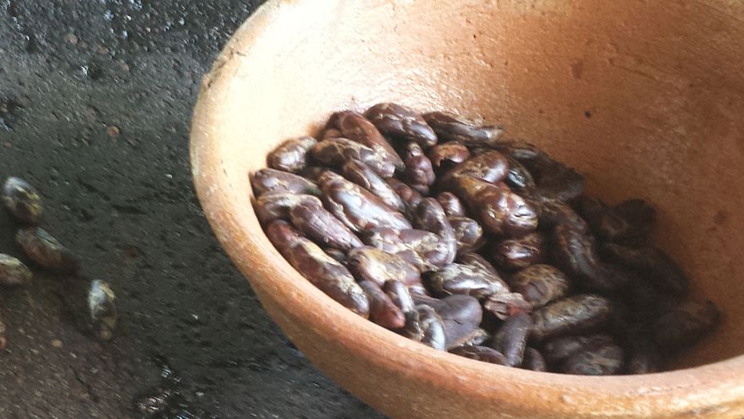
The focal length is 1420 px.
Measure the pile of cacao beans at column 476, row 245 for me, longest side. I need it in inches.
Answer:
5.3 inches.
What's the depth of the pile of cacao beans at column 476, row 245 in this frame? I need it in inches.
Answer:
16.1 inches.
